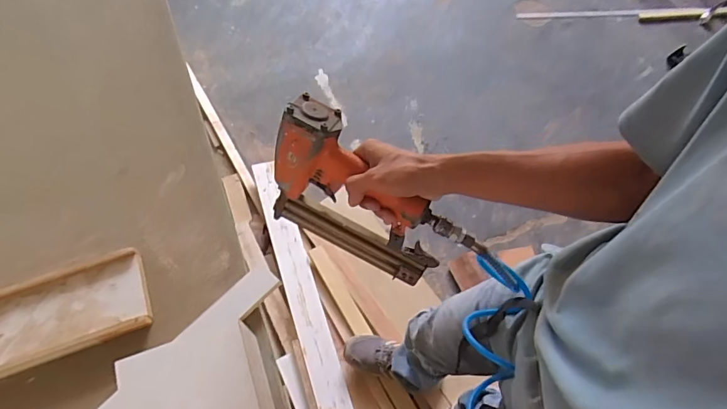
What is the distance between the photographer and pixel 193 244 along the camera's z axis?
692 mm

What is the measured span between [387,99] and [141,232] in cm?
125.6

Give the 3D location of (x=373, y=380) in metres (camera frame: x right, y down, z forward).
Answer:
(0.029, 0.495, 1.284)

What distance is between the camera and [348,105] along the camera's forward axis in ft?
5.849

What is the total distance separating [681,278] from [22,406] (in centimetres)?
74.7

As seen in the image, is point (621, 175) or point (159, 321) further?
point (159, 321)

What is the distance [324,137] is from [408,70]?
4.825ft

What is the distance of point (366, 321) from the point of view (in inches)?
54.12

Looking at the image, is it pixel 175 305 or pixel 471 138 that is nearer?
pixel 175 305

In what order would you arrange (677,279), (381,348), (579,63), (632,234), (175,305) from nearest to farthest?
1. (677,279)
2. (632,234)
3. (175,305)
4. (381,348)
5. (579,63)

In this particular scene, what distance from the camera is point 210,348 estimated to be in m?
0.525

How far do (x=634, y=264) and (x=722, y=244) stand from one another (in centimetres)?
8.9

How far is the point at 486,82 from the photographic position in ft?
6.118

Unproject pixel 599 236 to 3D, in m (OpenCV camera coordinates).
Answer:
(0.268, 0.037, 0.520)

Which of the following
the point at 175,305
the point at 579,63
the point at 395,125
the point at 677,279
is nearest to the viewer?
the point at 677,279

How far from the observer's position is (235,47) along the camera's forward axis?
1.874 m

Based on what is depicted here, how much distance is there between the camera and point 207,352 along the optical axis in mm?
522

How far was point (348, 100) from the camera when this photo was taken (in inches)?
70.57

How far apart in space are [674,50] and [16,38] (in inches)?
90.14

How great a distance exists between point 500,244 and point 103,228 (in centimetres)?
121.2

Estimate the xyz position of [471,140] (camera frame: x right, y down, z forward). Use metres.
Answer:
(0.418, -0.250, 1.774)

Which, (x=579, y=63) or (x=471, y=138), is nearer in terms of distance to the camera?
(x=471, y=138)

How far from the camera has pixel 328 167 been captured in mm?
539
